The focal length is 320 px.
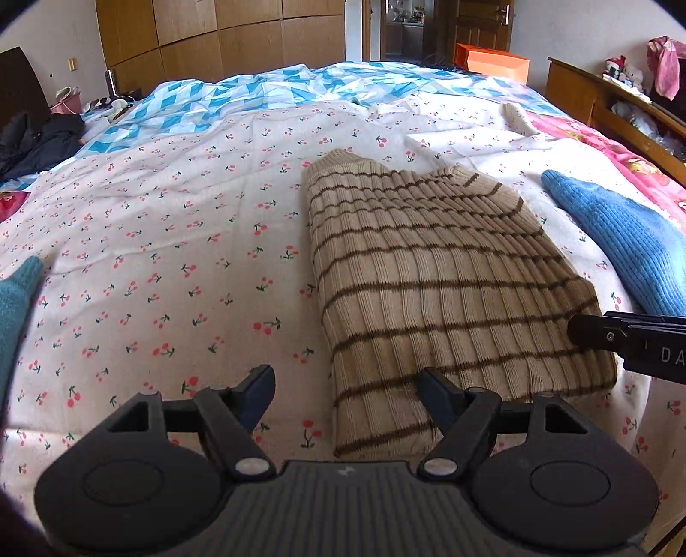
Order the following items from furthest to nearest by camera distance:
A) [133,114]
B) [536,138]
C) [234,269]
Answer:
[133,114], [536,138], [234,269]

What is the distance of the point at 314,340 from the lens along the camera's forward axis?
206mm

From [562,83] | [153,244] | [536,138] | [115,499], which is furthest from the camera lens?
[562,83]

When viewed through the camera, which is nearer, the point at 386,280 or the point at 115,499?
the point at 115,499

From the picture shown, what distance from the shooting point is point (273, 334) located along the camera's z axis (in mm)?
207

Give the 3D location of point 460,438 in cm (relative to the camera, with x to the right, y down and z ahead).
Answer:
(2.8, 3.4, 6.9)

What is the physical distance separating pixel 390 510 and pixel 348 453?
3.79 inches

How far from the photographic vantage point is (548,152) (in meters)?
0.354

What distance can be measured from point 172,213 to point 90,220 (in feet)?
0.465

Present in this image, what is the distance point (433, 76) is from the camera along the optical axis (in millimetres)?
861

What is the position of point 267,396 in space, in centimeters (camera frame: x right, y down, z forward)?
(-3.1, 4.0, 12.3)

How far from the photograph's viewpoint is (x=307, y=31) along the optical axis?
1.559 meters

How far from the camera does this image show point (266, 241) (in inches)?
10.55

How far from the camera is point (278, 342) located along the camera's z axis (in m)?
0.203

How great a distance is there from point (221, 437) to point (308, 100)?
64.5 centimetres

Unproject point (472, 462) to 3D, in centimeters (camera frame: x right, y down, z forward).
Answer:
(2.8, 3.7, 6.0)

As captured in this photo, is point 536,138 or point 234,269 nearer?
point 234,269

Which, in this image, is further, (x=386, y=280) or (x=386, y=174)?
(x=386, y=174)

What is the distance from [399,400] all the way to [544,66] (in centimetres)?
239.1

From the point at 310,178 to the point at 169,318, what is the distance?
0.186 meters

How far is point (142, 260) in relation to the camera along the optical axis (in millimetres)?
263

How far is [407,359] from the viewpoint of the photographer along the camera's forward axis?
0.160 metres

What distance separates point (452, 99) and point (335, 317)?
599 mm
